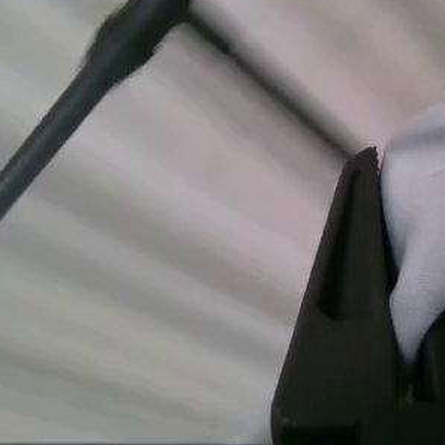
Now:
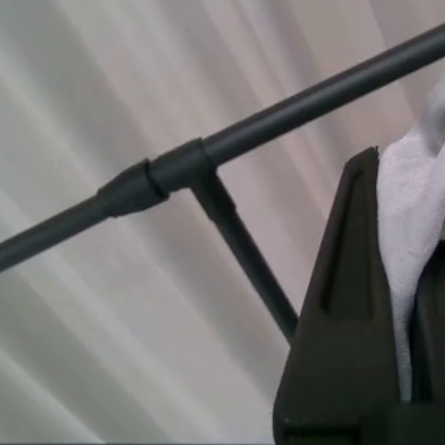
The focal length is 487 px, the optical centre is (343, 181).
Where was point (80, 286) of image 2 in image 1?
[157, 176]
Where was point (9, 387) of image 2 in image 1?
[136, 276]
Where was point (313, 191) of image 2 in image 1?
[349, 16]
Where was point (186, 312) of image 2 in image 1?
[261, 175]
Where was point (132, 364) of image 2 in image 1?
[231, 234]
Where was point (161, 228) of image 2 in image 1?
[208, 100]
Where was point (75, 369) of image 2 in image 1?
[184, 249]
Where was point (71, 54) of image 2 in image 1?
out of view
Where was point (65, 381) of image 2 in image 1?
[179, 261]
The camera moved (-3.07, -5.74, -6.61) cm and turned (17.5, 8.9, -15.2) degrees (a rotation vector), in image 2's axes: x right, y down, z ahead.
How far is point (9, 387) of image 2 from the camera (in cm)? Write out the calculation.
In image 1: (136, 276)
Lens distortion: too large to triangulate
Estimated depth ≈ 106.0 cm
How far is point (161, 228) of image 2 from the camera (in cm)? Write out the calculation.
In image 1: (208, 100)
Lens distortion: small
Without the rotation = (208, 100) rotated by (-17.5, -8.9, 15.2) degrees = (133, 204)
Parallax in x = 133 - 161 = -28 px
Pixels from centre = 133 - 343 = -210 px
Depth = (focal length * move right - pixels from centre * move ahead) / parallax = (487 * (-3.07) - (-210) * (-6.61)) / (-28) = (-1495.09 - 1388.1) / (-28) = -2883.19 / (-28) = 103.0 cm
